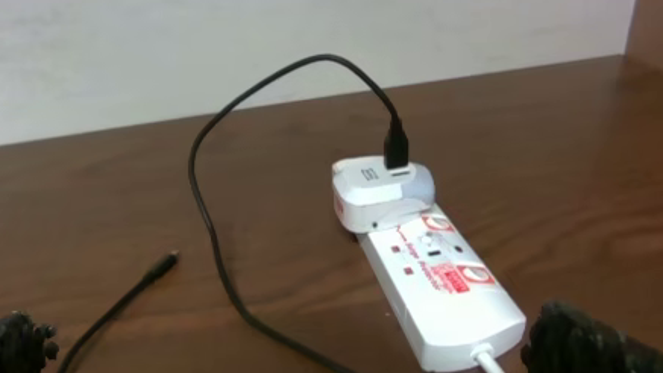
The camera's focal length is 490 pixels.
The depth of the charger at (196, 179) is 18.9 inches.
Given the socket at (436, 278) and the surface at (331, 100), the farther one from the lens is the surface at (331, 100).
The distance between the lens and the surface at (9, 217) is 17.0 inches.
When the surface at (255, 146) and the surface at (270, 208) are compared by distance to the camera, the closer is the surface at (270, 208).
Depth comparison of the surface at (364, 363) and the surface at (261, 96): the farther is the surface at (261, 96).
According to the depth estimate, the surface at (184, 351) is 12.0 inches from the camera.
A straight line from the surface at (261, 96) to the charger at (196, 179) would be 7.1 inches long.
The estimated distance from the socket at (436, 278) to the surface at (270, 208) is 6.6 inches.
